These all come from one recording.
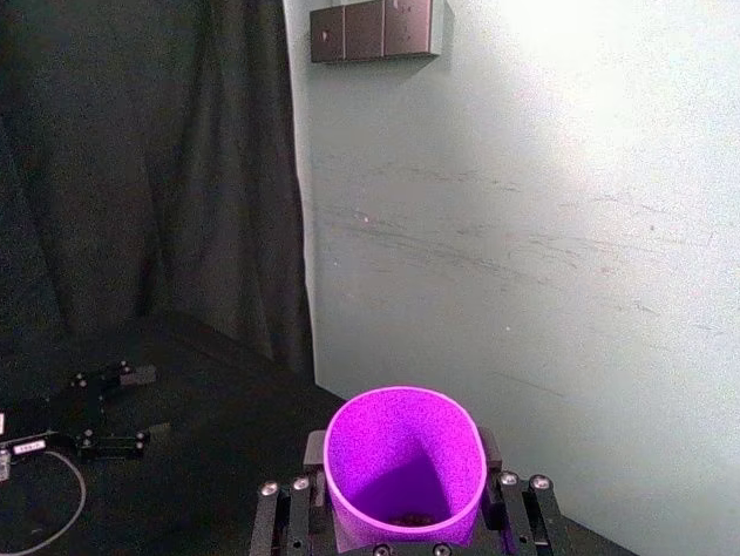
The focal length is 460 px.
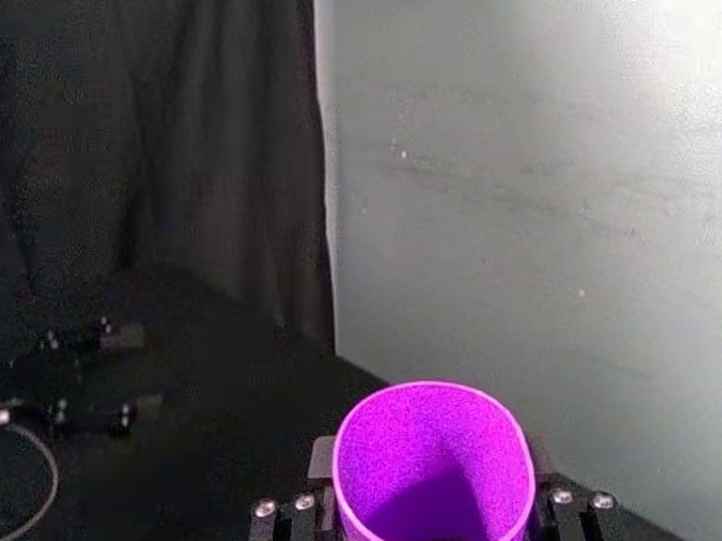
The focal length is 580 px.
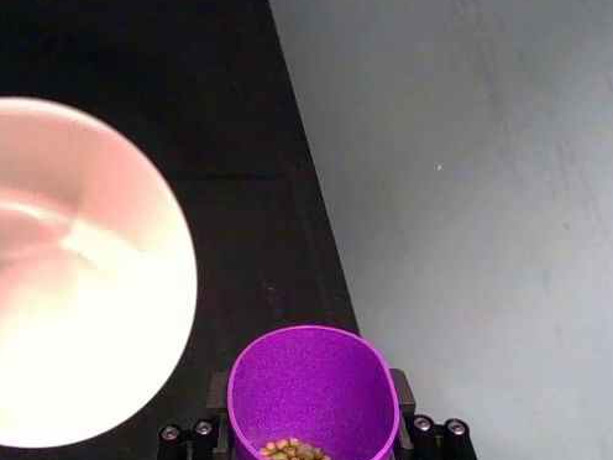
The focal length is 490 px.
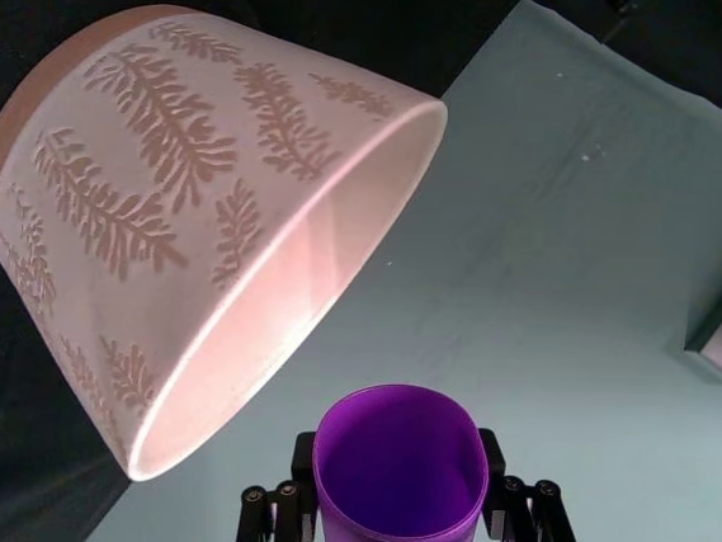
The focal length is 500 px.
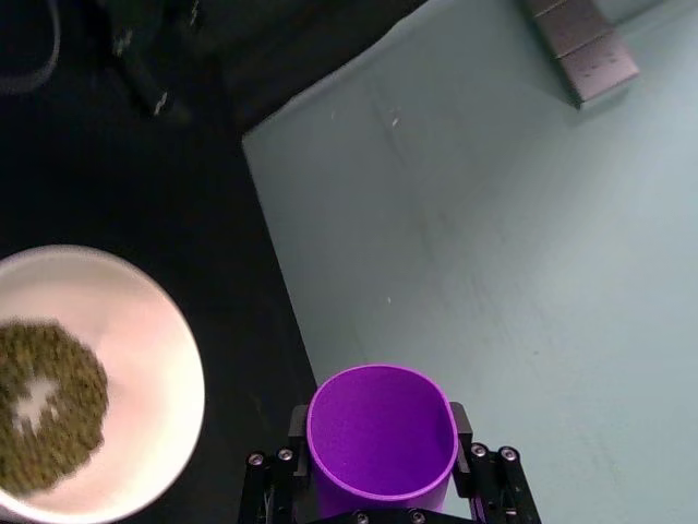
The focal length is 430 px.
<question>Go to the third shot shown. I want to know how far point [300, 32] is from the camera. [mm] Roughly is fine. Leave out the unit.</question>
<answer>839</answer>
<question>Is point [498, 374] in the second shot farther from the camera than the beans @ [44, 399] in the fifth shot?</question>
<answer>yep</answer>
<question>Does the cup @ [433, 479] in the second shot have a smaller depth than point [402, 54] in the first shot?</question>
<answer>yep</answer>
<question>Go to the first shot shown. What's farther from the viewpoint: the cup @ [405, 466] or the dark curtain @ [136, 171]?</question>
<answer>dark curtain</answer>
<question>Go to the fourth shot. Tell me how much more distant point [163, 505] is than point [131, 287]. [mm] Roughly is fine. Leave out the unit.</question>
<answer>677</answer>
